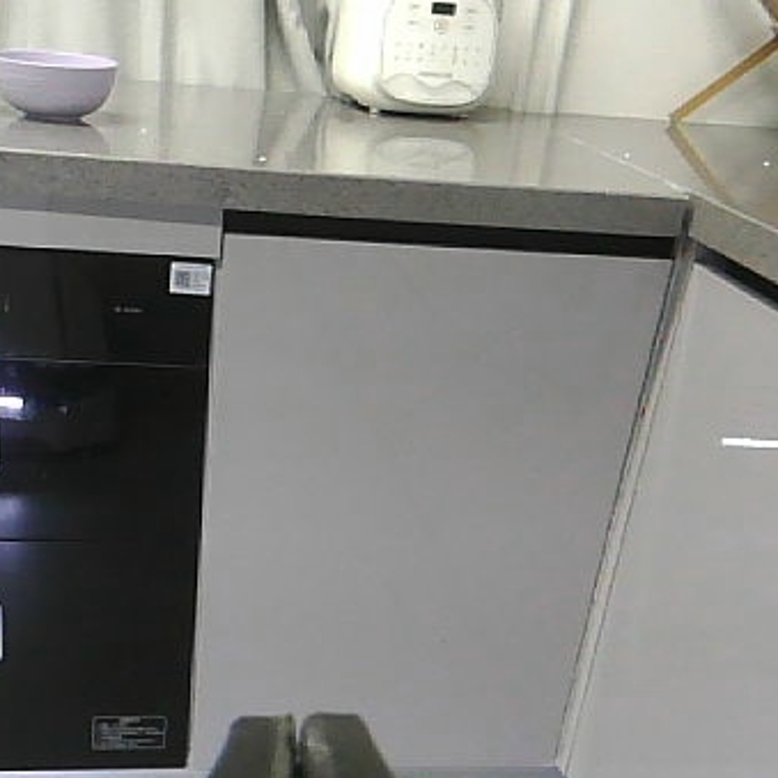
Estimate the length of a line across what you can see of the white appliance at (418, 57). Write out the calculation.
True size ~ 22.5 cm
Opposite edges: (329, 57), (494, 57)
Apparent size = 494 - 329 = 165 px
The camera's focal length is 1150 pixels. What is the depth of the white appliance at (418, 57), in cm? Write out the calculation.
Depth = focal length * true size / apparent size = 1150 * 22.5 / 165 = 156.8 cm
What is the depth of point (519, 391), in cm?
121.3
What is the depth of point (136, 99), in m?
1.43
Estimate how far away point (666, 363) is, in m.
1.19
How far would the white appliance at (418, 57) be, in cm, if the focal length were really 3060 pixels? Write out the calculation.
Depth = focal length * true size / apparent size = 3060 * 22.5 / 165 = 417.3 cm
